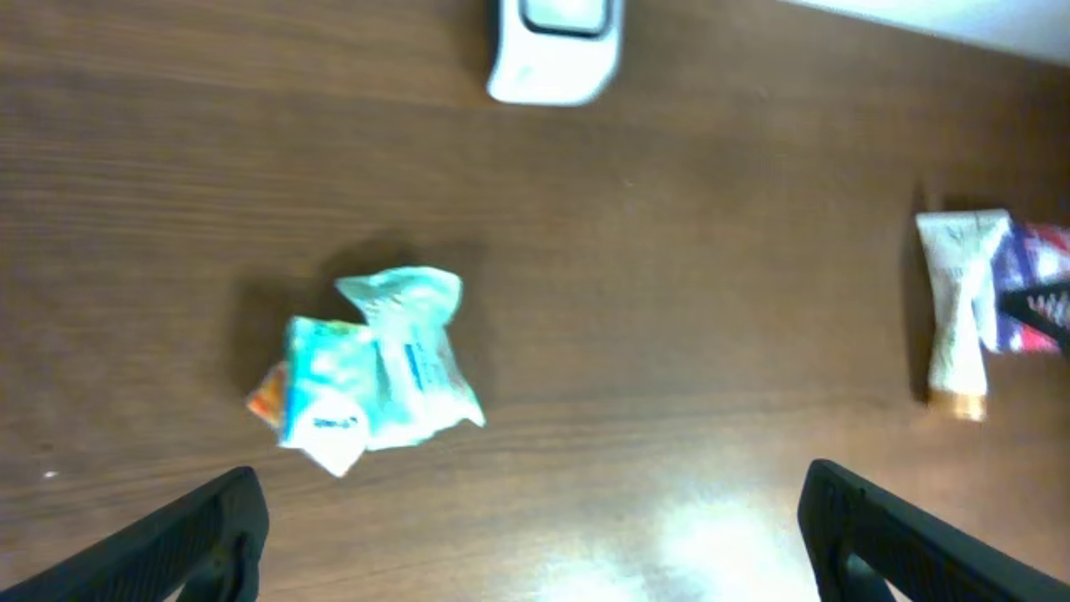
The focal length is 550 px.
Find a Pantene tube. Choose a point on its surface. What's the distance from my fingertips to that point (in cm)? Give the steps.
Where the fingertips would meet: pixel (530, 494), depth ≈ 9.5 cm
Pantene tube: pixel (960, 234), depth ≈ 56.9 cm
Ahead = object depth - fingertip depth = 56.9 - 9.5 = 47.4 cm
Right of the fingertips ≈ 45.1 cm
Down from the fingertips ≈ -10.5 cm
Total distance = √(ahead² + right² + down²) = √(47.4² + 45.1² + (-10.5)²) = 66.3 cm
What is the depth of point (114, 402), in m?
0.324
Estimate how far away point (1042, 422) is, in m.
0.674
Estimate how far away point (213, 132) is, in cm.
35.3
